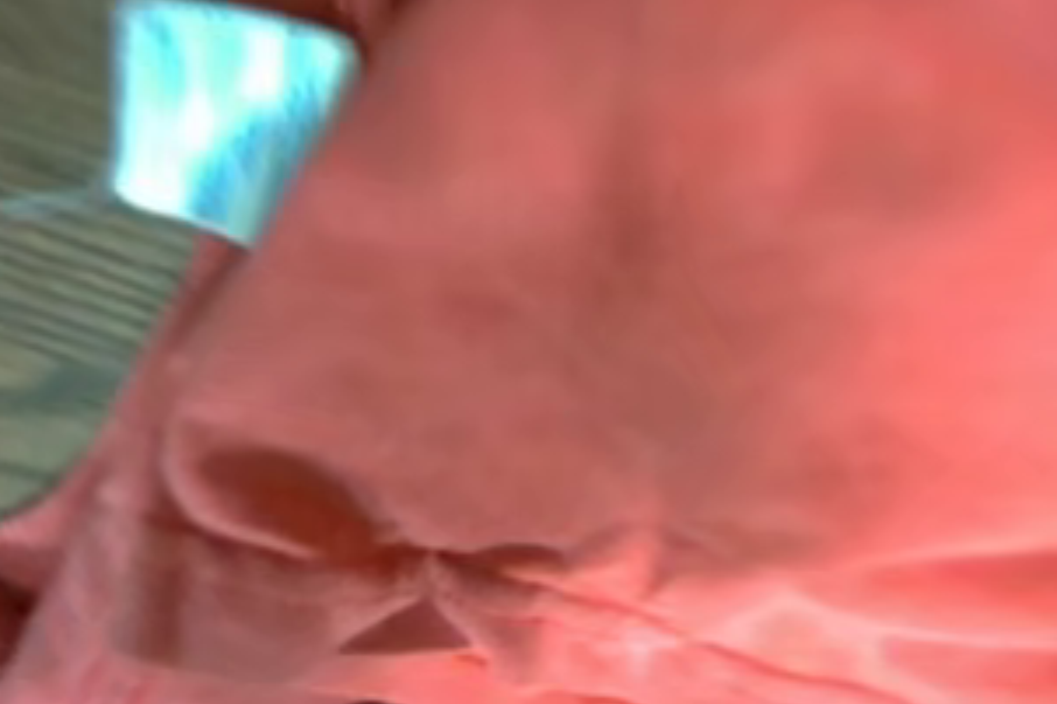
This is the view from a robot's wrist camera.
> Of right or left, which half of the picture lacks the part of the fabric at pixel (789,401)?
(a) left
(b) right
a
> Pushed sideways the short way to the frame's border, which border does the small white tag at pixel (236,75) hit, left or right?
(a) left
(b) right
a
